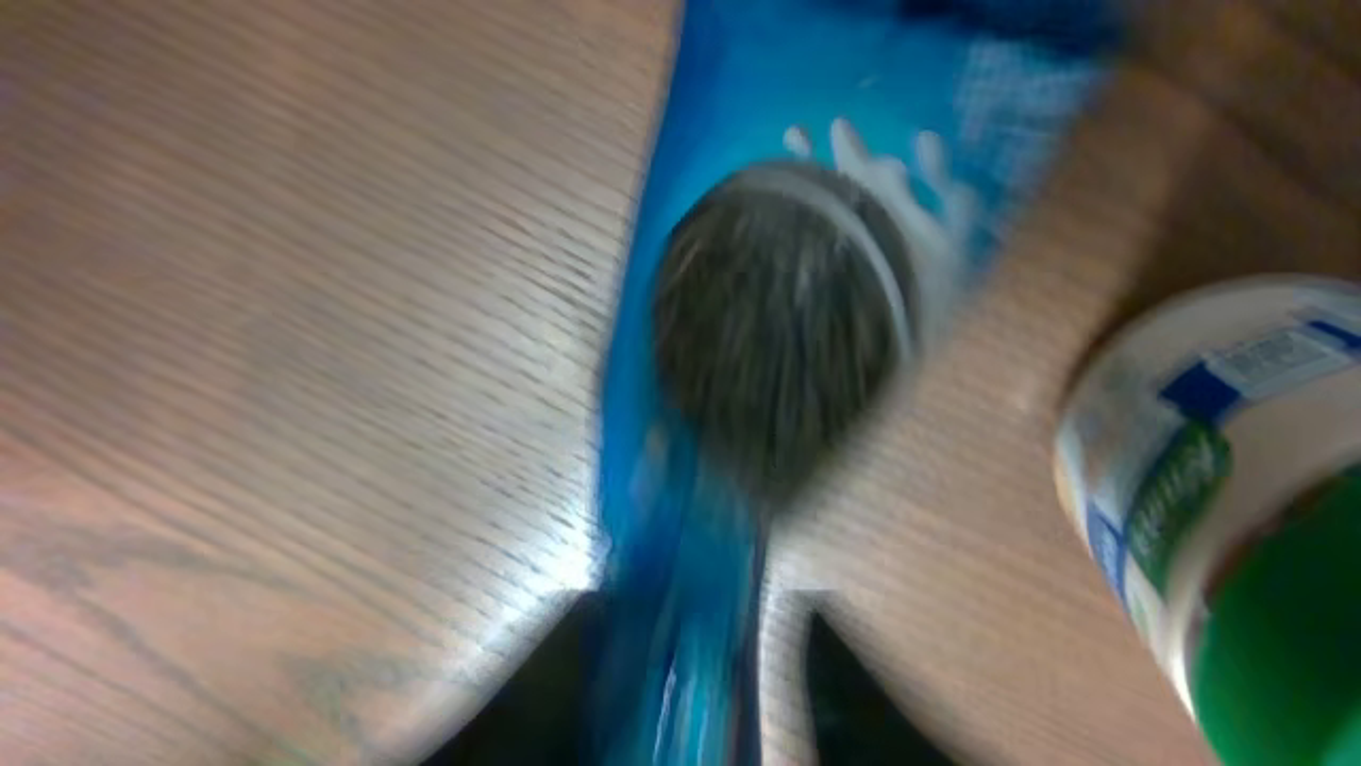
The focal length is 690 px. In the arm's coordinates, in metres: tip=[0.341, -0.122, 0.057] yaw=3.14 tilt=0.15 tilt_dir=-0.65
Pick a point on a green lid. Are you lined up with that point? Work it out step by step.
Green lid: pixel (1279, 658)
Going straight down, the gripper lands at: (717, 428)
Gap right in the image ~ 0.070 m
Gap up in the image ~ 0.010 m, after correcting for the viewing angle (in raw pixels, the point is below the landing spot)
Image right, in the arm's axes = (cos(yaw), sin(yaw)) = (cos(3.14), sin(3.14)) = (-1.000, 0.002)
Image up, in the arm's axes = (-sin(yaw), cos(yaw)) = (-0.002, -1.000)
Move = gap right * image right + gap up * image up = 0.070 * (-1.000, 0.002) + 0.010 * (-0.002, -1.000) = (-0.070, -0.010) m
New position = tip + move = (0.341, -0.122) + (-0.070, -0.010) = (0.271, -0.132) m
Length of the move = sqrt((-0.070)**2 + (-0.010)**2) = 0.071 m
Lined up (within 0.02 m)? 0.071 >= 0.02, so no
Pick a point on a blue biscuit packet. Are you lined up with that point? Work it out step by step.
Blue biscuit packet: pixel (919, 94)
Going straight down, the gripper lands at: (717, 428)
Gap right in the image ~ 0.034 m
Gap up in the image ~ 0.070 m
Image right, in the arm's axes = (cos(yaw), sin(yaw)) = (cos(3.14), sin(3.14)) = (-1.000, 0.002)
Image up, in the arm's axes = (-sin(yaw), cos(yaw)) = (-0.002, -1.000)
Move = gap right * image right + gap up * image up = 0.034 * (-1.000, 0.002) + 0.070 * (-0.002, -1.000) = (-0.034, -0.070) m
New position = tip + move = (0.341, -0.122) + (-0.034, -0.070) = (0.307, -0.192) m
Length of the move = sqrt((-0.034)**2 + (-0.070)**2) = 0.078 m
Lined up (within 0.02 m)? 0.078 >= 0.02, so no
